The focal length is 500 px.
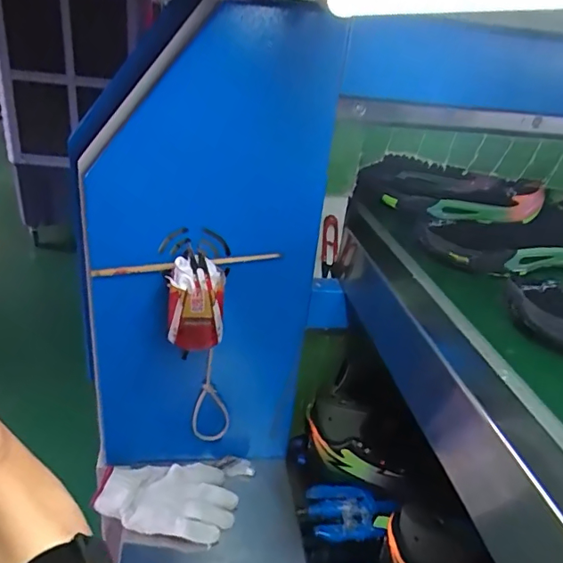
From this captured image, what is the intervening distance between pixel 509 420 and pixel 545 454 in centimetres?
3.6

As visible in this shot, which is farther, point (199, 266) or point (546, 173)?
point (546, 173)

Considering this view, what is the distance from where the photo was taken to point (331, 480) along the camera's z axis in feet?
2.665

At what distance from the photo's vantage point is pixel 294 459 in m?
0.859

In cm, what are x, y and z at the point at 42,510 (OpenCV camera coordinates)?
(-15.0, 14.4, 31.5)

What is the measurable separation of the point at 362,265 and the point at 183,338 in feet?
0.874

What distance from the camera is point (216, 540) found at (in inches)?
25.69

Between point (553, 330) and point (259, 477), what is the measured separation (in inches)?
19.43

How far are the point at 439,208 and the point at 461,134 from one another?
11.8 cm

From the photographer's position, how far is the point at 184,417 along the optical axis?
801mm

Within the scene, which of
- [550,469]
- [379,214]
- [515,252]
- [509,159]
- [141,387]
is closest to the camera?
[550,469]

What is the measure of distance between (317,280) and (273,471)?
1.039ft

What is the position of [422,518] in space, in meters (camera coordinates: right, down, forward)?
(0.170, 0.286, 0.606)

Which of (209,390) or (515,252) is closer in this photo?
(515,252)

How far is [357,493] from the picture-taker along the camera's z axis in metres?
0.782

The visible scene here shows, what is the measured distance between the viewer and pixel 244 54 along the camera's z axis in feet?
1.985

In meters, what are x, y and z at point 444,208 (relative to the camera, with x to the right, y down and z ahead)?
(0.236, -0.107, 0.730)

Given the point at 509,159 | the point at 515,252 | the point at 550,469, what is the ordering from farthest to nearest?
1. the point at 509,159
2. the point at 515,252
3. the point at 550,469

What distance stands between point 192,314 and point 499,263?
0.354 m

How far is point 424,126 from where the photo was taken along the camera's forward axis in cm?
63.1

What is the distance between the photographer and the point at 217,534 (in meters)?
0.657

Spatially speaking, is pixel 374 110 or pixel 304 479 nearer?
pixel 374 110

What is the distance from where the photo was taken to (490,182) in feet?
2.549
